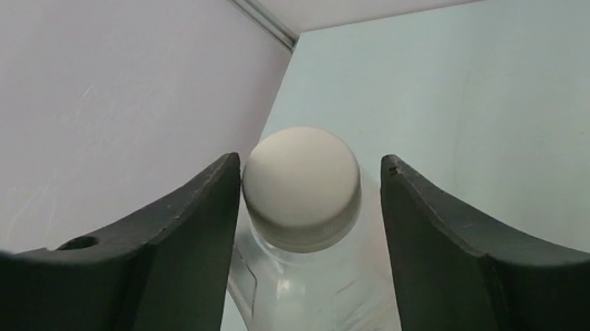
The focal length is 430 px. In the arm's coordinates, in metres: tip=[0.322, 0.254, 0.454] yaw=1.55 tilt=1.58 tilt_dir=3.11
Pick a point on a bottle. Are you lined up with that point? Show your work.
Bottle: at (311, 286)
Going straight down, the gripper lands at: (309, 163)
Offset right in the image ≈ -0.039 m
Offset up in the image ≈ -0.022 m
Image right, in the arm's axes = (cos(yaw), sin(yaw)) = (cos(1.55), sin(1.55)) = (0.021, 1.000)
Image up, in the arm's axes = (-sin(yaw), cos(yaw)) = (-1.000, 0.021)
Move = offset right × image right + offset up × image up = -0.039 × (0.021, 1.000) + (-0.022) × (-1.000, 0.021) = (0.021, -0.039) m
Target = tip + move = (0.322, 0.254) + (0.021, -0.039) = (0.343, 0.215) m
Distance to move = √(0.021² + (-0.039)²) = 0.044 m
Lined up (within 0.02 m)? 0.044 ≥ 0.02, so no
